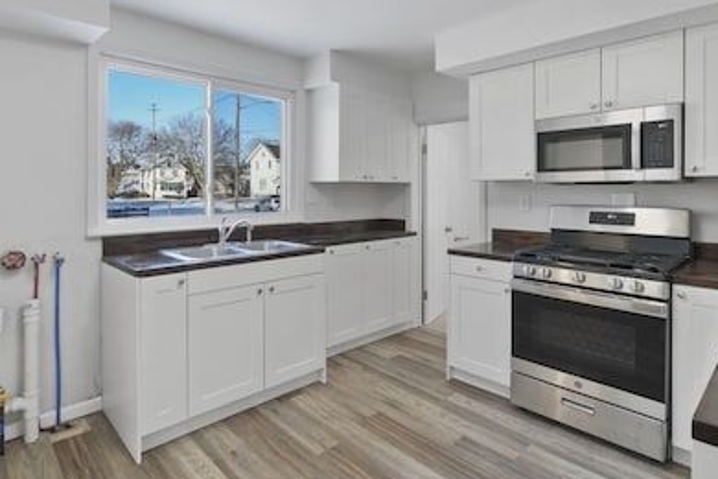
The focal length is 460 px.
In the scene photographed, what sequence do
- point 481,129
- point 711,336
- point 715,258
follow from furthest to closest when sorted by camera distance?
1. point 481,129
2. point 715,258
3. point 711,336

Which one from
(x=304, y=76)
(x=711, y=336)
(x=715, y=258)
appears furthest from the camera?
(x=304, y=76)

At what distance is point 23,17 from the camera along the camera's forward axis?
224 centimetres

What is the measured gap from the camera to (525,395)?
283 cm

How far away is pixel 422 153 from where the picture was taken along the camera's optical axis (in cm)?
449

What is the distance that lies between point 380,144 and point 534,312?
207 centimetres

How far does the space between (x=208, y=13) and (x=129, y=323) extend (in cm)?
194

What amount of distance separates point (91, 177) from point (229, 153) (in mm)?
1060

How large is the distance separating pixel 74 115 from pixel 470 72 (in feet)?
8.54

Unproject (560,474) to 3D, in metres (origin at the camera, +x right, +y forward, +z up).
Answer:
(0.95, 2.31, -1.10)

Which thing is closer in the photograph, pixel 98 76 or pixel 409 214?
pixel 98 76

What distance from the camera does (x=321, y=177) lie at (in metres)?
3.97

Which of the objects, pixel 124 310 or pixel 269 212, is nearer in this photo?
pixel 124 310

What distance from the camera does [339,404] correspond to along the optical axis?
300 cm

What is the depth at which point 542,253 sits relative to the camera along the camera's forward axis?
284 centimetres

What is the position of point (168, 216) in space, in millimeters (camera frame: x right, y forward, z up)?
(-1342, 3245, 175)

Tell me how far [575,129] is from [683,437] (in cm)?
170

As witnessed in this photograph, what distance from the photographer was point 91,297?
282 centimetres

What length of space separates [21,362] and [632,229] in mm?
3594

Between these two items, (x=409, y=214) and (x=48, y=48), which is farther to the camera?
(x=409, y=214)

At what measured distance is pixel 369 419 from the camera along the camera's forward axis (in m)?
2.81

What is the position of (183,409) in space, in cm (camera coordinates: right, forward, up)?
(-95, 256, -90)

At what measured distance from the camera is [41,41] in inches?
99.6
